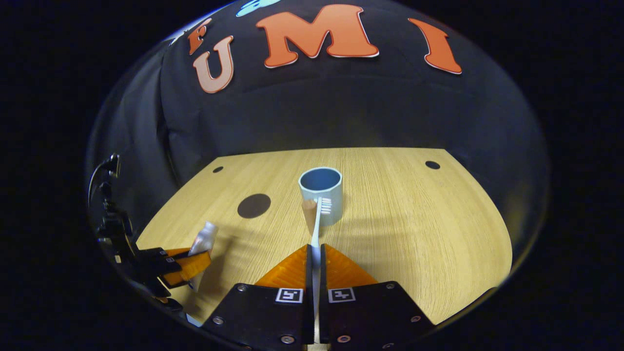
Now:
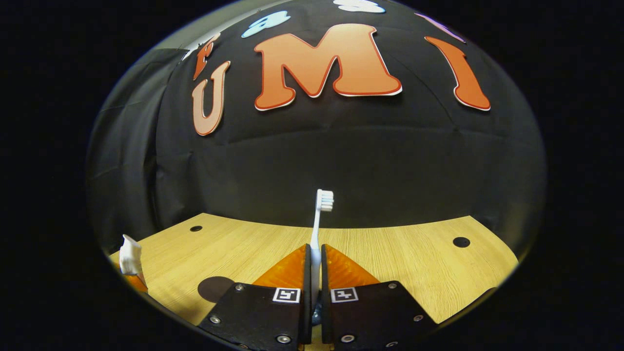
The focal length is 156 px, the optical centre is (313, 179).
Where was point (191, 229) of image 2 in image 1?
[214, 171]
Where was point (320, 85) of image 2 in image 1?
[317, 49]
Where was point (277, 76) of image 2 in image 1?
[281, 44]
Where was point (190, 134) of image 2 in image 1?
[197, 95]
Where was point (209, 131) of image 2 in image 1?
[221, 88]
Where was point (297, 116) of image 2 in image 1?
[300, 69]
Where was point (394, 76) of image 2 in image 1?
[373, 44]
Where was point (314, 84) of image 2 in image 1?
[312, 49]
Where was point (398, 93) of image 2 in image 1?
[375, 55]
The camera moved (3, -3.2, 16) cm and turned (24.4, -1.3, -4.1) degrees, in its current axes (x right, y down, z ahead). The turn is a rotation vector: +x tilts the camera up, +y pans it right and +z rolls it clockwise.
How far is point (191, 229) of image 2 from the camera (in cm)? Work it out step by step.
Match in image 1: (214, 171)
Lens distortion: too large to triangulate
Depth by eye: about 42.4 cm
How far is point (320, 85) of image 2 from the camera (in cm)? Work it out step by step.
Match in image 1: (317, 49)
Lens distortion: too large to triangulate
Depth by eye: about 29.3 cm
